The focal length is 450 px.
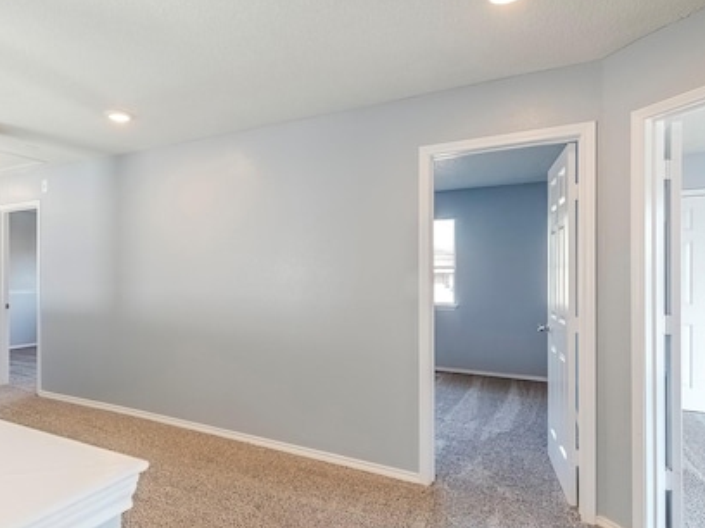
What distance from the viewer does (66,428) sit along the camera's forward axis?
10.9 ft

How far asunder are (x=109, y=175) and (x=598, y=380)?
4.00m

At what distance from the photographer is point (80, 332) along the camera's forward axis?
4.01 m

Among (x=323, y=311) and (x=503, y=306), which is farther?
(x=503, y=306)

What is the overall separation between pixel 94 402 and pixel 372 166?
3.33 metres

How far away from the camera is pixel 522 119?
2.65 m

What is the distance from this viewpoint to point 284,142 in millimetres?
3231

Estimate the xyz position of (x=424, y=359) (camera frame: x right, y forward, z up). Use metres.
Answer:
(0.41, 2.82, -0.58)

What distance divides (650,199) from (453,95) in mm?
1140

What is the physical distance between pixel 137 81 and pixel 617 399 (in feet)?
9.95

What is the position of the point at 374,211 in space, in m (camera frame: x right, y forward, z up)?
(0.12, 2.97, 0.34)

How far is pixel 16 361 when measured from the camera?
5.53 m

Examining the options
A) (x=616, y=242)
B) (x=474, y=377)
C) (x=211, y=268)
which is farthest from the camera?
(x=474, y=377)

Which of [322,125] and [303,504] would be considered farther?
[322,125]

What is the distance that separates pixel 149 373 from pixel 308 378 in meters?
1.55

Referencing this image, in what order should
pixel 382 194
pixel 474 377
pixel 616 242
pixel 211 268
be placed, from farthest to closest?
1. pixel 474 377
2. pixel 211 268
3. pixel 382 194
4. pixel 616 242

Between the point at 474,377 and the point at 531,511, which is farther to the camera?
the point at 474,377

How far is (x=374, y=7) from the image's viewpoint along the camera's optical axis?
6.11 feet

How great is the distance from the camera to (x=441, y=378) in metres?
5.52

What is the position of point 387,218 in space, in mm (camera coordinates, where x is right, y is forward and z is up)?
(201, 2932, 292)

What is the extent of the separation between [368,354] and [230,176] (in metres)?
1.70

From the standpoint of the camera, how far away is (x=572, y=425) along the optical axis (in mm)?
2676

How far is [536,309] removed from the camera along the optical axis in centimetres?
559
